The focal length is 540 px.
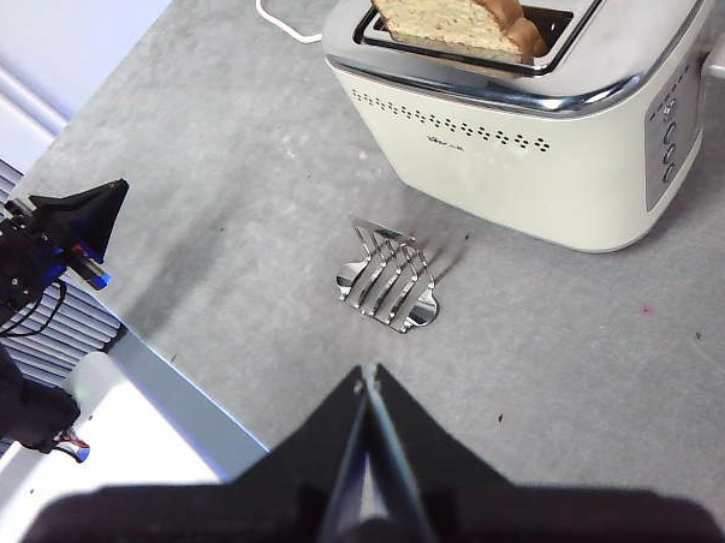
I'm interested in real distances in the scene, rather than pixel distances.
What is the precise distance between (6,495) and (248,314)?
1.283 feet

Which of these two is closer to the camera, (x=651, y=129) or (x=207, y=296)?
(x=651, y=129)

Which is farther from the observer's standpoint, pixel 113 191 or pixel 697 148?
pixel 113 191

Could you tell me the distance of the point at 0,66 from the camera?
122.0 cm

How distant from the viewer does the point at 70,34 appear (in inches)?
50.62

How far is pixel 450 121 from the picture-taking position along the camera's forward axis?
0.363m

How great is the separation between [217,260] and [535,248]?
355mm

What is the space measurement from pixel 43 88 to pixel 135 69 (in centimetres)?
52.8

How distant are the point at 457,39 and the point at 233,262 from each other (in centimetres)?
36.6

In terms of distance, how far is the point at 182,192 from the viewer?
0.712m

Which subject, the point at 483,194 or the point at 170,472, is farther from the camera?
the point at 170,472

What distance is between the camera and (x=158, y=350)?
598 mm

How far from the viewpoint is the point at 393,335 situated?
18.94 inches

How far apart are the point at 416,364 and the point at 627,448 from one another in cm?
16.7

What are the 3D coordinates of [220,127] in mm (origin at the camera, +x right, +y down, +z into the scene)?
(-193, -195, 742)

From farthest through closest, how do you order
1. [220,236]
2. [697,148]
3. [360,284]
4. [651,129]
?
[220,236]
[360,284]
[697,148]
[651,129]

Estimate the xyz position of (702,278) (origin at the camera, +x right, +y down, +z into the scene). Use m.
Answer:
(0.247, 0.005, 0.392)

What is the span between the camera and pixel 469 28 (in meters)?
0.321

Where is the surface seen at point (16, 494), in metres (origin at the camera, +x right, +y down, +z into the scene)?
(-0.411, 0.265, 0.648)

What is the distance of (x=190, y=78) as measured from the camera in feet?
2.739

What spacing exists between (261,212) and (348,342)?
215 millimetres

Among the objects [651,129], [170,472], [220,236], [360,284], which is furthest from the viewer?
[220,236]

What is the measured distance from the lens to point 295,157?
64.9cm
